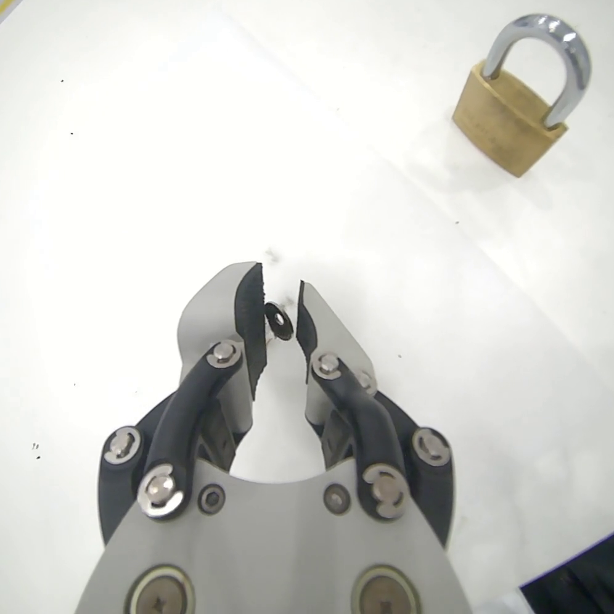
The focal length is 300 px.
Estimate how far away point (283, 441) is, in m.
0.146
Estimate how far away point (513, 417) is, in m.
0.124
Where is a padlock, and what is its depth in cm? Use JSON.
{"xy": [501, 115], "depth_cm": 11.7}
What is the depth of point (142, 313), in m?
0.178
